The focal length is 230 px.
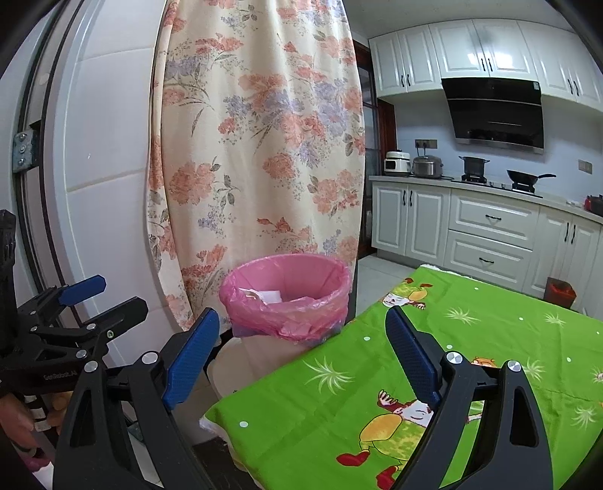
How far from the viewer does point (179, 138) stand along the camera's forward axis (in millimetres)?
403

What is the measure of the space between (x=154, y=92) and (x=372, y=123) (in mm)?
2378

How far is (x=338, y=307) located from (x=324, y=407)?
166mm

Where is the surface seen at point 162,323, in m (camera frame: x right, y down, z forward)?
(-0.337, 0.180, 0.464)

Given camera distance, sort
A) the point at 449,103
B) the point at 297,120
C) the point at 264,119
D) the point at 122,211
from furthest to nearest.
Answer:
1. the point at 449,103
2. the point at 297,120
3. the point at 264,119
4. the point at 122,211

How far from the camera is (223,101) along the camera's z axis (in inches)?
17.97

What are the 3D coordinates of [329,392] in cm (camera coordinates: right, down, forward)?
(3.5, 19.0, 26.5)

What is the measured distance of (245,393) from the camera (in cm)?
26.9

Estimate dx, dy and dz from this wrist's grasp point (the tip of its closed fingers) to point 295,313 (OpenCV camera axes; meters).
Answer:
(-0.012, 0.055, 0.190)

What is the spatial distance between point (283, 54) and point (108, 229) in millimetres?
633

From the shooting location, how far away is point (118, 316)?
0.360ft

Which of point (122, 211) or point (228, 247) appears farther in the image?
point (228, 247)

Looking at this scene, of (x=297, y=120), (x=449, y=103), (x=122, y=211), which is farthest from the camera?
(x=449, y=103)

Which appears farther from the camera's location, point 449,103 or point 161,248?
point 449,103

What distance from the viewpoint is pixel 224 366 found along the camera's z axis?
476 mm

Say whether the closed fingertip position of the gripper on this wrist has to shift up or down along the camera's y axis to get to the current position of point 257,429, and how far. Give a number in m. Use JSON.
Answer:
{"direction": "down", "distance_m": 0.180}

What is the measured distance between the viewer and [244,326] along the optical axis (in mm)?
331

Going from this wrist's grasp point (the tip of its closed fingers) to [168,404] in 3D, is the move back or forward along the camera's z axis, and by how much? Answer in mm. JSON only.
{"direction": "back", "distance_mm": 73}

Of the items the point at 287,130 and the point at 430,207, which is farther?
the point at 430,207

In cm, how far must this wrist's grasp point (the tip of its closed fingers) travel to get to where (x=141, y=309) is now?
11.5

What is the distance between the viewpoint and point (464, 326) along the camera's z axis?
13.15 inches

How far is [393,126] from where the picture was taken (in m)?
2.194

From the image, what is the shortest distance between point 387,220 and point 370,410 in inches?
77.86

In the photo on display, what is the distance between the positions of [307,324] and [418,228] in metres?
1.768

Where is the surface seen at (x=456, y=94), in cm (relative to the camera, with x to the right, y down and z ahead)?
(128.9, -130.2, 130.2)

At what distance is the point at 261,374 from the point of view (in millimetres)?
408

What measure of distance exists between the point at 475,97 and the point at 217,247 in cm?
213.9
